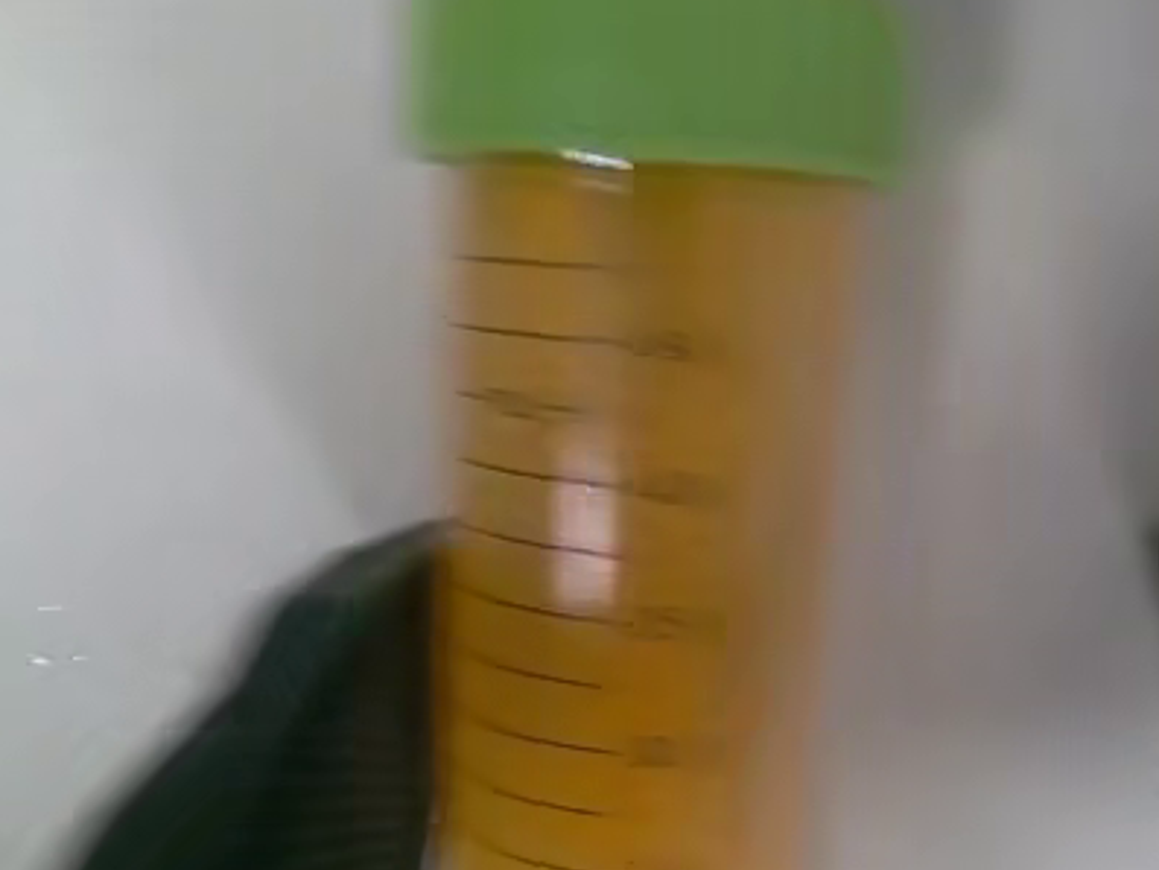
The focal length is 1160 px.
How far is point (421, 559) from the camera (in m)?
0.08
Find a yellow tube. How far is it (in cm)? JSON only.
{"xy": [652, 308], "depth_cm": 7.1}
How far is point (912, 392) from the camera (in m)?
0.10
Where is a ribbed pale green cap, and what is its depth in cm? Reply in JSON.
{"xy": [640, 56], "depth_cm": 6.7}
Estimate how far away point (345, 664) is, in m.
0.07
